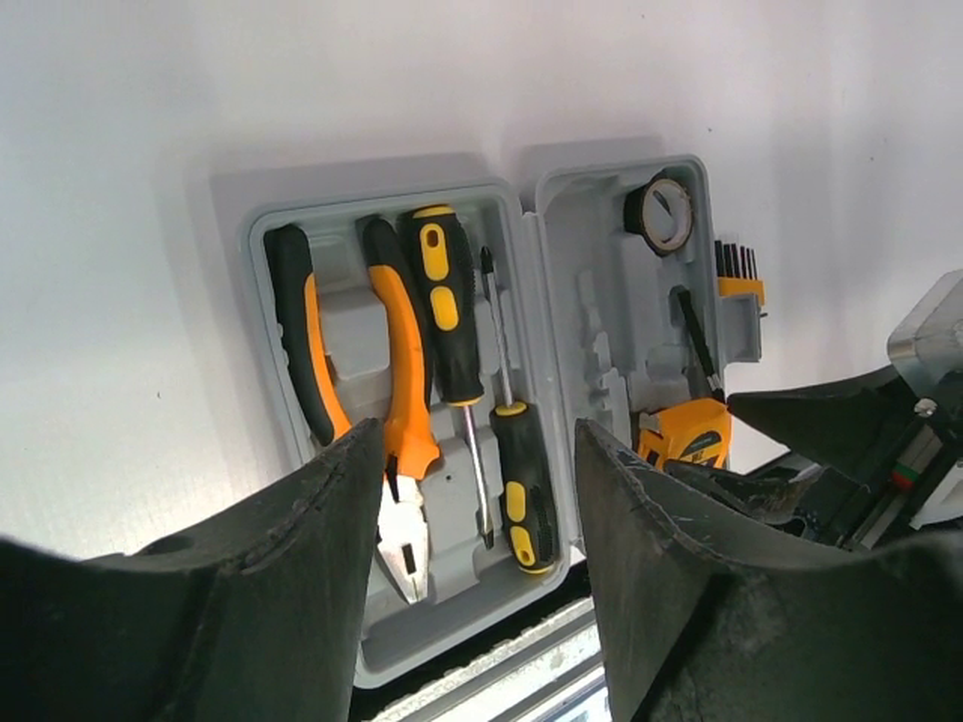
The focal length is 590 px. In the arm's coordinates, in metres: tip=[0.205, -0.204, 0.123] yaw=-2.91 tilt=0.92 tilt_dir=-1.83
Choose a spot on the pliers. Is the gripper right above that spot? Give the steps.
Pliers: at (413, 450)
Spot straight below the gripper: (346, 388)
Error right in the image ≈ 0.023 m
Error up in the image ≈ -0.027 m
Image right, in the arm's axes = (cos(yaw), sin(yaw)) = (cos(-2.91), sin(-2.91)) = (-0.973, -0.230)
Image up, in the arm's axes = (-sin(yaw), cos(yaw)) = (0.230, -0.973)
Move = error right × image right + error up × image up = 0.023 × (-0.973, -0.230) + (-0.027) × (0.230, -0.973) = (-0.029, 0.021) m
New position = tip + move = (0.205, -0.204) + (-0.029, 0.021) = (0.176, -0.183) m
Distance to move = √((-0.029)² + 0.021²) = 0.036 m
Lined up (within 0.02 m)? 0.036 ≥ 0.02, so no
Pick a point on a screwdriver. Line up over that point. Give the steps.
Screwdriver: at (530, 518)
Spot straight below the gripper: (346, 388)
Error right in the image ≈ 0.082 m
Error up in the image ≈ -0.067 m
Image right, in the arm's axes = (cos(yaw), sin(yaw)) = (cos(-2.91), sin(-2.91)) = (-0.973, -0.230)
Image up, in the arm's axes = (-sin(yaw), cos(yaw)) = (0.230, -0.973)
Move = error right × image right + error up × image up = 0.082 × (-0.973, -0.230) + (-0.067) × (0.230, -0.973) = (-0.095, 0.046) m
New position = tip + move = (0.205, -0.204) + (-0.095, 0.046) = (0.110, -0.158) m
Distance to move = √((-0.095)² + 0.046²) = 0.106 m
Lined up before the move (within 0.02 m)? 0.106 ≥ 0.02, so no
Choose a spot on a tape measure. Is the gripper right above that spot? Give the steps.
Tape measure: at (656, 211)
Spot straight below the gripper: (346, 388)
Error right in the image ≈ 0.172 m
Error up in the image ≈ 0.082 m
Image right, in the arm's axes = (cos(yaw), sin(yaw)) = (cos(-2.91), sin(-2.91)) = (-0.973, -0.230)
Image up, in the arm's axes = (-sin(yaw), cos(yaw)) = (0.230, -0.973)
Move = error right × image right + error up × image up = 0.172 × (-0.973, -0.230) + 0.082 × (0.230, -0.973) = (-0.148, -0.119) m
New position = tip + move = (0.205, -0.204) + (-0.148, -0.119) = (0.057, -0.323) m
Distance to move = √((-0.148)² + (-0.119)²) = 0.190 m
Lined up (within 0.02 m)? 0.190 ≥ 0.02, so no
